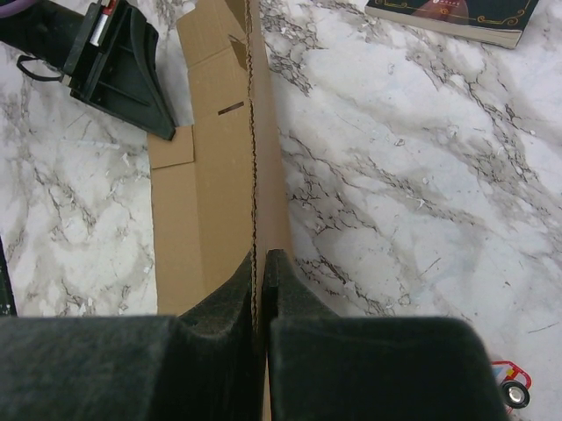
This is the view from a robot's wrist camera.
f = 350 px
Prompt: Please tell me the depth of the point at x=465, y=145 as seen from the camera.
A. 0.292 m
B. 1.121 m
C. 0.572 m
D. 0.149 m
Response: A

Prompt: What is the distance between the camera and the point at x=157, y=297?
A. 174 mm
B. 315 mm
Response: B

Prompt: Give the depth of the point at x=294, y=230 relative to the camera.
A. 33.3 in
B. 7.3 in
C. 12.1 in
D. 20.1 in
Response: C

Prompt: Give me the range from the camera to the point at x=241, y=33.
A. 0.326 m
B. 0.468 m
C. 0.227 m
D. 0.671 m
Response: A

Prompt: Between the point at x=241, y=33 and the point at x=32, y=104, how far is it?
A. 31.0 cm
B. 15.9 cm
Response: A

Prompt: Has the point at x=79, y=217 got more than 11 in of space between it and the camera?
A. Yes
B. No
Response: A

